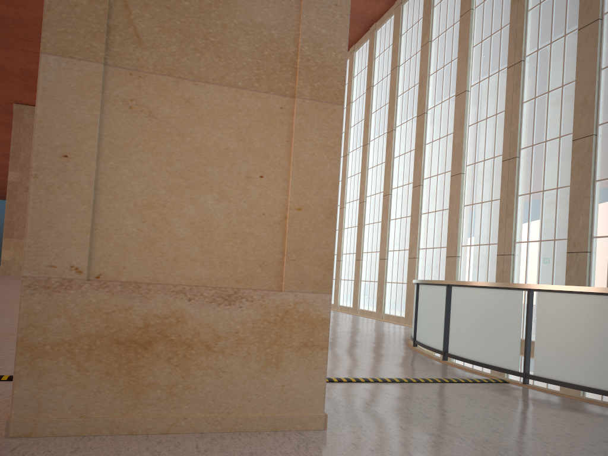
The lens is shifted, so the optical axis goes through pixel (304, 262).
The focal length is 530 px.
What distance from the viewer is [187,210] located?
207 inches

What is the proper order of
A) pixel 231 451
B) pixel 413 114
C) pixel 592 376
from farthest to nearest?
1. pixel 413 114
2. pixel 592 376
3. pixel 231 451

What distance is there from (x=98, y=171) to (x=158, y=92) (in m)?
0.99

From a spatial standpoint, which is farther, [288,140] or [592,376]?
[592,376]

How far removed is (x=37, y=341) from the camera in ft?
15.8

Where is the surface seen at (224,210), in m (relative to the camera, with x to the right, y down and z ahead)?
(-0.81, -0.53, 5.38)

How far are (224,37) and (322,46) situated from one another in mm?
1058

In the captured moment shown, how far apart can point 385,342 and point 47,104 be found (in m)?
11.3

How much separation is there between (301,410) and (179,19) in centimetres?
420

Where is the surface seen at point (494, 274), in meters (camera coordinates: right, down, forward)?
(7.15, 0.46, 19.69)

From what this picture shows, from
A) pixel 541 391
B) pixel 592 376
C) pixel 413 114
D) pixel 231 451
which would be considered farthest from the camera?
pixel 413 114

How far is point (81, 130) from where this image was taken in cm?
495

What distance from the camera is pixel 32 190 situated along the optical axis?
4.82m

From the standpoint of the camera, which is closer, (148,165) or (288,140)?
(148,165)

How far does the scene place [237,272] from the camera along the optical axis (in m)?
5.41

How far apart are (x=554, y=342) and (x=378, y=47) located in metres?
26.8

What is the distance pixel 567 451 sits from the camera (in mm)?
5422

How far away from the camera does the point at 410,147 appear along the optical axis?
87.4 ft

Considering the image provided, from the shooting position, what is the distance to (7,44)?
38540 mm

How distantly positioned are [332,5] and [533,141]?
14.7 metres

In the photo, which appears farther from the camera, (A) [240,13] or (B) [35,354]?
(A) [240,13]

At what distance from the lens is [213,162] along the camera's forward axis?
535 cm

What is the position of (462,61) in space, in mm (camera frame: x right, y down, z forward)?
(6786, -8620, 22533)
